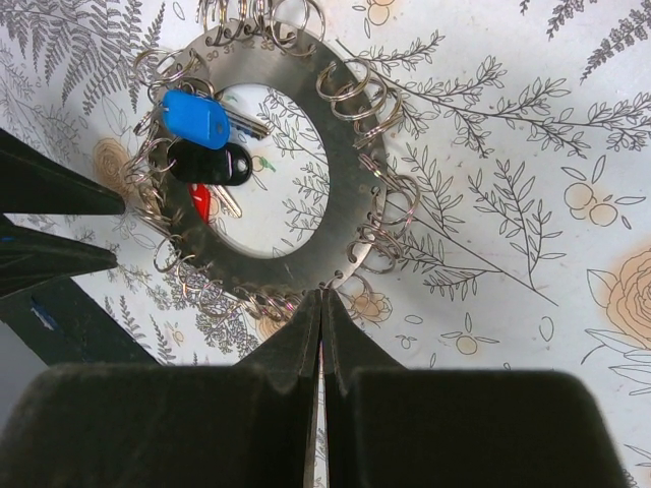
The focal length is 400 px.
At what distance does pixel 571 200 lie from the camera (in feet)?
0.470

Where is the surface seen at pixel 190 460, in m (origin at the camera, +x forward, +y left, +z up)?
(0.029, 0.010, -0.016)

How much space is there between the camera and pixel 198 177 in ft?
0.695

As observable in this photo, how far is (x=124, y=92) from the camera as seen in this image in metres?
0.227

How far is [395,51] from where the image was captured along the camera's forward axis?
155 millimetres

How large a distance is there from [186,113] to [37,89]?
0.497ft

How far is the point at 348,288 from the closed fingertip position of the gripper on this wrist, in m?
0.049

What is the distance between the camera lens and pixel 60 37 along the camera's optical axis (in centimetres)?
23.8

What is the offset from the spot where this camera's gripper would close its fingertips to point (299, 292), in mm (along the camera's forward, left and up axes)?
(60, 12, -4)

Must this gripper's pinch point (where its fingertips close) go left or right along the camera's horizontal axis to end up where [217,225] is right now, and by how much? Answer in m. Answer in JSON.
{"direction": "left", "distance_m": 0.060}

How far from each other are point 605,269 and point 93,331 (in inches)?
13.59

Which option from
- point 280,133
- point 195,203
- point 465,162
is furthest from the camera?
point 195,203

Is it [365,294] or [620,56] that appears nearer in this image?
[620,56]

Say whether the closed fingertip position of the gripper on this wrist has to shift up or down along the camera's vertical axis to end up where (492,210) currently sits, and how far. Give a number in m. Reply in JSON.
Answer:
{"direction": "up", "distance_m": 0.034}

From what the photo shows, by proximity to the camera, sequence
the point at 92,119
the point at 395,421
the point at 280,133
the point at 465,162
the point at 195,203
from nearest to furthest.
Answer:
the point at 395,421 → the point at 465,162 → the point at 280,133 → the point at 195,203 → the point at 92,119

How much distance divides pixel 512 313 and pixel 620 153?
0.232ft

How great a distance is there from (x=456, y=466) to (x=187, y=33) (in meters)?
0.221

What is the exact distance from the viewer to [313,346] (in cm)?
9.1

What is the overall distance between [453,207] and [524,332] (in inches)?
2.36

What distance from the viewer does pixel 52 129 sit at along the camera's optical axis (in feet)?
0.878

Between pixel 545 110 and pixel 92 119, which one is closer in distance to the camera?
pixel 545 110

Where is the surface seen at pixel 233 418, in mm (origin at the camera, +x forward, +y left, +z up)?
(31, 7, -13)

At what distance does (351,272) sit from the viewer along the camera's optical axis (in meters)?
0.194

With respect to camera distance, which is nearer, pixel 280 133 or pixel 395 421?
pixel 395 421

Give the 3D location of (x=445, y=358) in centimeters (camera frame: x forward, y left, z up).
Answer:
(18.5, -5.5, -5.1)

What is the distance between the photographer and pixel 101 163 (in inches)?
10.02

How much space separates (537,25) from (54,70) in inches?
10.68
